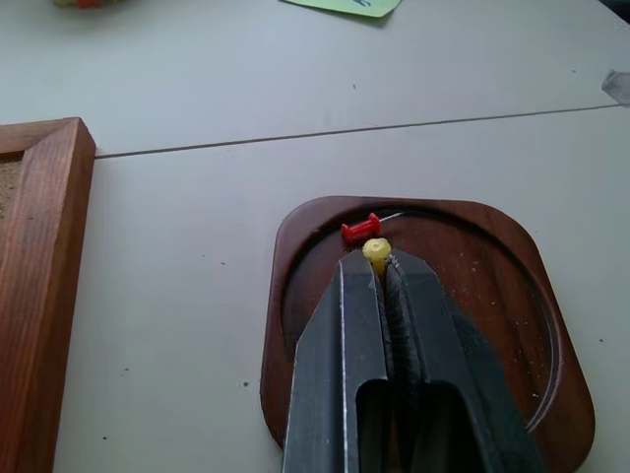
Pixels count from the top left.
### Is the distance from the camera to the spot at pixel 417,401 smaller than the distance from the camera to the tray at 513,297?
Yes

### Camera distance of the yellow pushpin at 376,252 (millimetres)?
98 millimetres

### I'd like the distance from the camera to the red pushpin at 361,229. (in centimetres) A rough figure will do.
15 centimetres

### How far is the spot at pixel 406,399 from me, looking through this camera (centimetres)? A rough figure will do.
6 centimetres

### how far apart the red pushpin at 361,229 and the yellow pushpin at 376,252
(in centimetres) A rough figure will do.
5 centimetres

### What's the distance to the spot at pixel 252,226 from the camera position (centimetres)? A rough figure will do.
16 centimetres

